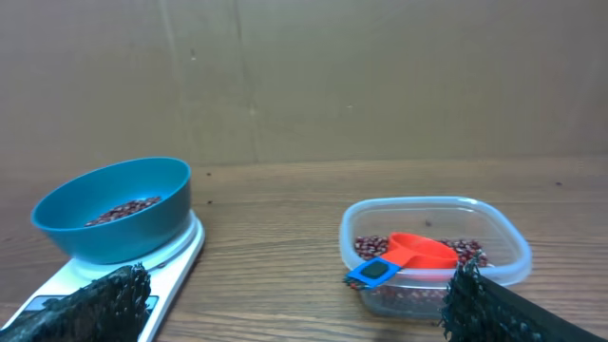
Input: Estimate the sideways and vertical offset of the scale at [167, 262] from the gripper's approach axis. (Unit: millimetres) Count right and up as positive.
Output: (-154, -172)
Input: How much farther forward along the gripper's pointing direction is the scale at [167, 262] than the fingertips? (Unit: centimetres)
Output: 20.2
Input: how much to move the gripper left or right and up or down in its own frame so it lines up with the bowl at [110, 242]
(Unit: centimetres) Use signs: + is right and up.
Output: (-19.1, -12.2)
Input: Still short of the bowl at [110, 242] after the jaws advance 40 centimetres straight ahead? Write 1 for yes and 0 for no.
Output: 0
